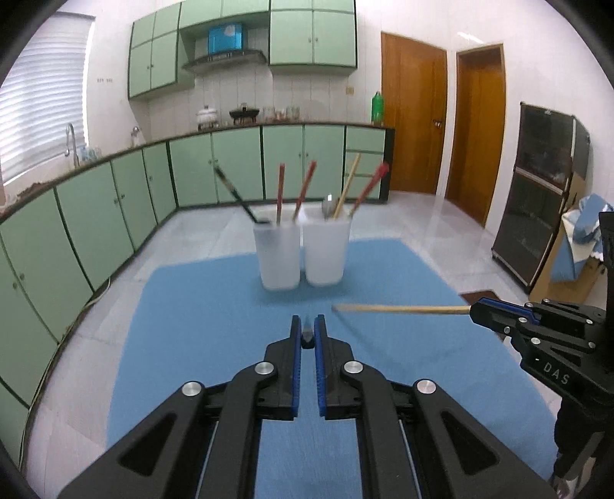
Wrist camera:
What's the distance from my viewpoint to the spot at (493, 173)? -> 170.5 centimeters
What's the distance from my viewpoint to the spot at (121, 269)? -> 128.2 centimeters
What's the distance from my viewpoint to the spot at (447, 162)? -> 235.6 centimeters
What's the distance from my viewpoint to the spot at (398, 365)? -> 26.3 centimeters
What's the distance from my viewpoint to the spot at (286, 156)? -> 192.2 centimeters
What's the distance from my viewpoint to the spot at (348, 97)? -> 204.4 centimeters
